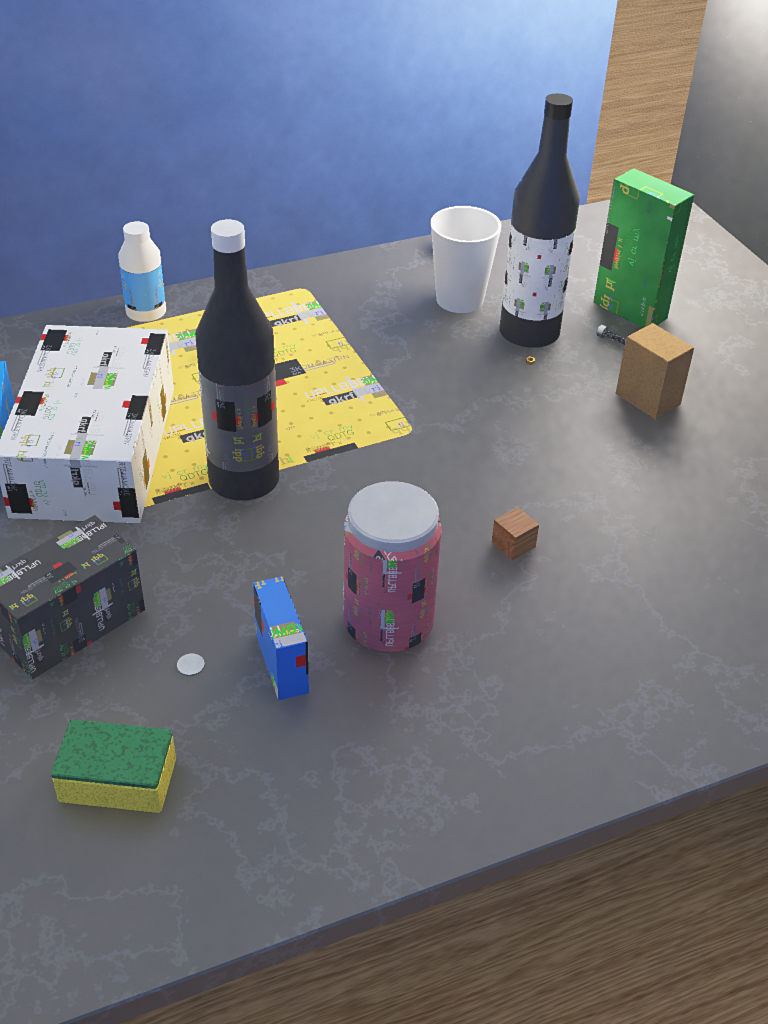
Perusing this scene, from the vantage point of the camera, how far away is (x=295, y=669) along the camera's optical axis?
1091 millimetres

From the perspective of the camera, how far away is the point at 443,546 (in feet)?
4.146

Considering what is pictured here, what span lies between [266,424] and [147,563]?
0.183 metres

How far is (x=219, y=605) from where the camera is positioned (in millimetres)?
1196

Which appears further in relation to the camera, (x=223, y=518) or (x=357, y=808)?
(x=223, y=518)

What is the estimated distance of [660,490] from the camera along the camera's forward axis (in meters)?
1.336

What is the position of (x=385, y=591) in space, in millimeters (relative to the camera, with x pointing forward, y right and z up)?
(1096, 1, -70)

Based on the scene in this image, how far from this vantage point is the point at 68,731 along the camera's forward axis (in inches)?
40.62

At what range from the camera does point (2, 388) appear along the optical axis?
51.96 inches

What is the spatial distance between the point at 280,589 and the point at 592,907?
2.575ft

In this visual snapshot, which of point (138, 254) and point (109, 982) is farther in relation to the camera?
point (138, 254)

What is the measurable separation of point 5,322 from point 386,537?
2.342 feet

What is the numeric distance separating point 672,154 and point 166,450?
2283 millimetres

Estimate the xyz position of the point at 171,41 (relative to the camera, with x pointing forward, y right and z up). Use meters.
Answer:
(1.663, -0.285, 0.630)

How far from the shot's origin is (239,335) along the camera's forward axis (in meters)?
1.174

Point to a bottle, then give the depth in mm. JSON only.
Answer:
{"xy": [141, 274], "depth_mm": 1498}

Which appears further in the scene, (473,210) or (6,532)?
(473,210)

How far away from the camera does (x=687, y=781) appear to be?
1061mm
